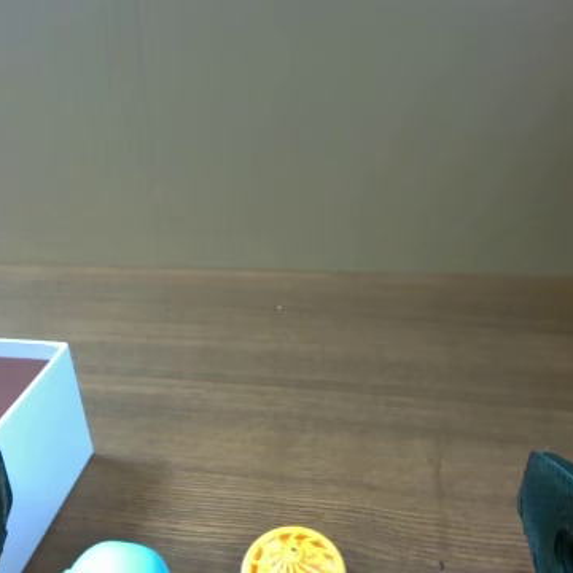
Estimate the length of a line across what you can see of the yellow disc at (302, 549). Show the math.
Actual size ~ 4.5 cm
Endpoints: (249, 549), (336, 549)
Size in the image = 336 - 249 = 87 px
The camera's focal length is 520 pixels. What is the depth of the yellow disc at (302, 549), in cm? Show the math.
Distance = focal length * actual size / size in the image = 520 * 4.5 / 87 = 26.9 cm
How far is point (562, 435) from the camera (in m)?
0.369
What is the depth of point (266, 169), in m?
0.587
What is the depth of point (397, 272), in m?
0.624
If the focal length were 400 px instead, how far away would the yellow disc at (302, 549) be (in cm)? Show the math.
Distance = focal length * actual size / size in the image = 400 * 4.5 / 87 = 20.7 cm
